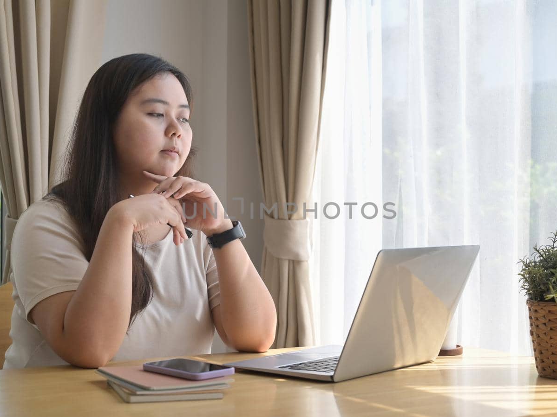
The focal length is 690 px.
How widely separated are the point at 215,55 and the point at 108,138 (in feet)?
5.35

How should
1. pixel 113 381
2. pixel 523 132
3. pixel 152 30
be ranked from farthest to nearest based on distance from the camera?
pixel 152 30
pixel 523 132
pixel 113 381

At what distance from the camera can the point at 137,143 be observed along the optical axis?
1.60 meters

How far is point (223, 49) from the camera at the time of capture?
3127 mm

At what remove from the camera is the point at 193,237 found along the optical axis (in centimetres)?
173

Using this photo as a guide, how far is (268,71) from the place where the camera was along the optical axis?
282 centimetres

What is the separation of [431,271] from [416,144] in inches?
41.5

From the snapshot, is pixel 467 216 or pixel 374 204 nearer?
pixel 467 216

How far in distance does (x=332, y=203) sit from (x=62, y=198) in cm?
126

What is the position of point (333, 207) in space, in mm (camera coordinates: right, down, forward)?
(211, -5, 2642)

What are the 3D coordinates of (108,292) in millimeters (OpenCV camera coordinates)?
(-323, 161, 1308)

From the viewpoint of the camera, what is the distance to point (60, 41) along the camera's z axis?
2.76m

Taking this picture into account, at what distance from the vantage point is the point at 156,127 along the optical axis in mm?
1604

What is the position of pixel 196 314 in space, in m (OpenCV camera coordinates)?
(-0.19, 0.25, 1.60)

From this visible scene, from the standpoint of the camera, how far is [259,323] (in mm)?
1534

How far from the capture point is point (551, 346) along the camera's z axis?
3.82 feet

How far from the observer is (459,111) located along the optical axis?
82.0 inches

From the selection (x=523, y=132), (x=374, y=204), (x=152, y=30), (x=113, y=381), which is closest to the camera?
(x=113, y=381)

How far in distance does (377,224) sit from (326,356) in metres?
1.10

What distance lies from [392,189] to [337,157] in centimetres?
40

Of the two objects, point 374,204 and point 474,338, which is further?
point 374,204

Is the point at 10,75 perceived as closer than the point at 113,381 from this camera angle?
No

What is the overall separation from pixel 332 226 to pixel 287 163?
0.32 metres
